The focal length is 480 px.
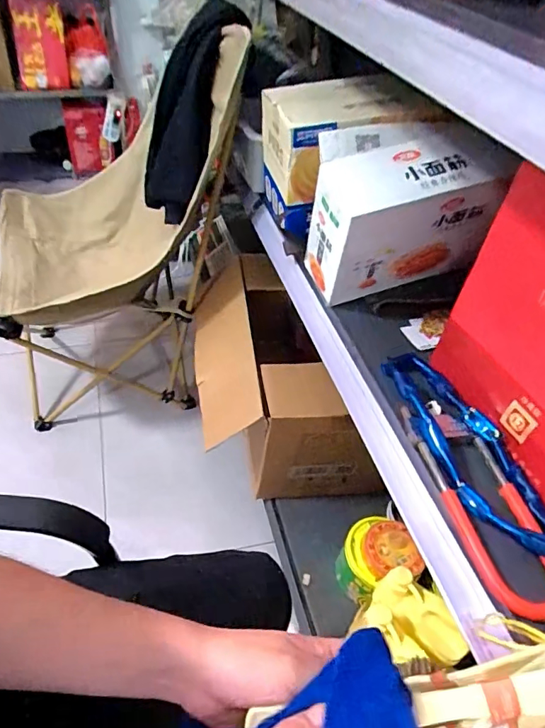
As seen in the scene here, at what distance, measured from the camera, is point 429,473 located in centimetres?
54.0

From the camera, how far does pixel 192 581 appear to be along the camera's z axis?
529mm

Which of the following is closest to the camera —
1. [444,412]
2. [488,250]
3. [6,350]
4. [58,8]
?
[488,250]

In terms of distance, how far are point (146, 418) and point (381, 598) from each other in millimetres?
849

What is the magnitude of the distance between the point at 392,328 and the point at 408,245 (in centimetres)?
12.4

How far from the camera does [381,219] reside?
0.645 meters

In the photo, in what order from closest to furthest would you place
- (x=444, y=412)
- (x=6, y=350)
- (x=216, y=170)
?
(x=444, y=412) → (x=216, y=170) → (x=6, y=350)

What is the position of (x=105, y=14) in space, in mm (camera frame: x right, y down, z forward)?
(-564, -1169, 1662)

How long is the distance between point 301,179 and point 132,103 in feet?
5.119

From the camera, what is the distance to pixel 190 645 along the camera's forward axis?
299 mm

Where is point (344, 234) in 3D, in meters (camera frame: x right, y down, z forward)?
(0.096, -0.173, 0.669)

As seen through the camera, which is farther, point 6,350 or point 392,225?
point 6,350

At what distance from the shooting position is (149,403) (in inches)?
52.69

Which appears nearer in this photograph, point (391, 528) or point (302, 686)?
point (302, 686)

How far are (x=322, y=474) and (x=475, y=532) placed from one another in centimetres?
49.1

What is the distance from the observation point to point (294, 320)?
101.6cm

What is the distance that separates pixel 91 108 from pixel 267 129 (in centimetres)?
158.5

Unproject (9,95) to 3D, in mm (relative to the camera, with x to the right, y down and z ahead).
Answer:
(-1012, -1026, 1850)

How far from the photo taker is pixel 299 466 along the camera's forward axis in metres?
0.944

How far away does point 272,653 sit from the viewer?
0.296 metres

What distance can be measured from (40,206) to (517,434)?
1.484 m

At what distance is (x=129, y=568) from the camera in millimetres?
507
